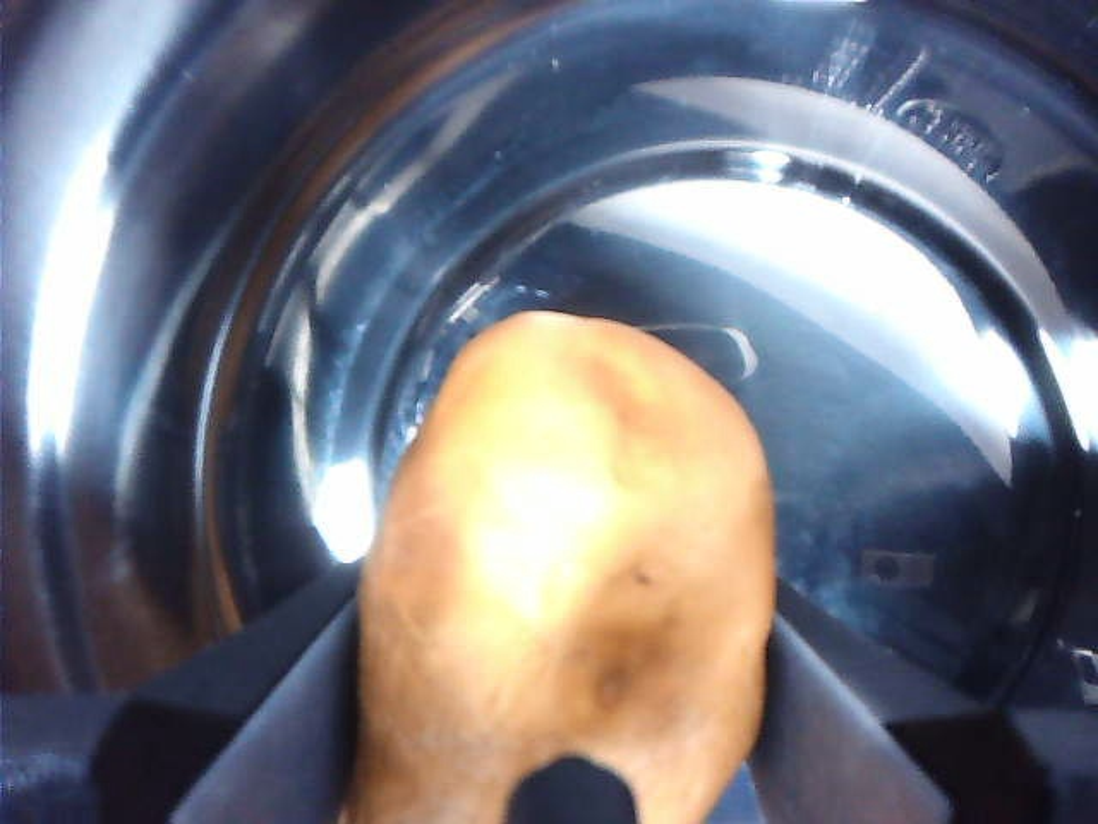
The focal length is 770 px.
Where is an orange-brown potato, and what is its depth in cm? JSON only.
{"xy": [567, 596], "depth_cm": 8.0}
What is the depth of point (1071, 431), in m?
0.154
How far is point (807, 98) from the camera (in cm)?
14.8
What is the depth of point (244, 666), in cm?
8.7
